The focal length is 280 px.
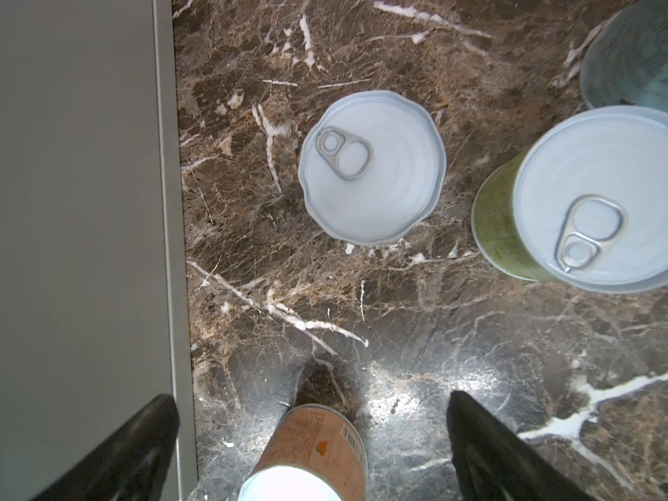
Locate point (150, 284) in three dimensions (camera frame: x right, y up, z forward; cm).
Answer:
(-13.7, -2.4, 19.9)

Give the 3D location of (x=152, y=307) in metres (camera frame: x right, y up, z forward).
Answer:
(-0.136, -0.040, 0.199)

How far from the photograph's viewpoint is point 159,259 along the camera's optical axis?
0.21m

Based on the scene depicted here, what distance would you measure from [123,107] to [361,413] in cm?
26.9

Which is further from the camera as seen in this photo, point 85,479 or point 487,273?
point 487,273

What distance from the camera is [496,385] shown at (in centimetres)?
19.6

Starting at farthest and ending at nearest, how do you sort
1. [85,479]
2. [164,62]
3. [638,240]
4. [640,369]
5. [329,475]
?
[164,62], [640,369], [329,475], [638,240], [85,479]

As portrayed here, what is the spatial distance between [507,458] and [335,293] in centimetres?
15.0

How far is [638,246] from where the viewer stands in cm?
13.1

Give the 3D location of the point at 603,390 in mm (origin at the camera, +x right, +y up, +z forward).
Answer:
(164, -81, 187)

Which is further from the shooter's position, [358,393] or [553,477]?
[358,393]

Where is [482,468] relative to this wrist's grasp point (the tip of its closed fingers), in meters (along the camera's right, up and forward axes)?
(0.049, -0.006, -0.013)

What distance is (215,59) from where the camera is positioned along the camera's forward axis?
23.0cm

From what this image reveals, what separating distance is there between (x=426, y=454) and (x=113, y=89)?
0.32 m

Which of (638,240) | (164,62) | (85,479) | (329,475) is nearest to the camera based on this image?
(85,479)

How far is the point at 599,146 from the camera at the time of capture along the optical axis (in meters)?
0.13

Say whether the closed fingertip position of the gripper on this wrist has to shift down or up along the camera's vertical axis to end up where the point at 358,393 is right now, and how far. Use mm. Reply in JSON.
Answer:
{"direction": "down", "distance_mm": 49}

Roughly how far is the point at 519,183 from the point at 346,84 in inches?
5.45

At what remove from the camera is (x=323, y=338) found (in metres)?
0.21

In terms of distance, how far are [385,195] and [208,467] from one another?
0.824 feet

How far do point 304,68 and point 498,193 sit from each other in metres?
0.16

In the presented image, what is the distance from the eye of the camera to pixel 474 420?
82mm

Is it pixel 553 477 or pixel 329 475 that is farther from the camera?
pixel 329 475

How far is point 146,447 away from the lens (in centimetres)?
7.5

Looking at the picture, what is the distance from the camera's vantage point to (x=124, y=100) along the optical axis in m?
0.19

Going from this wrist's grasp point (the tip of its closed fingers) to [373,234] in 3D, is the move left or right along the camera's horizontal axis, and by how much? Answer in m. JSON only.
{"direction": "right", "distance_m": 0.029}

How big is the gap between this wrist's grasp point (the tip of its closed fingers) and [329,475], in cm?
9.4
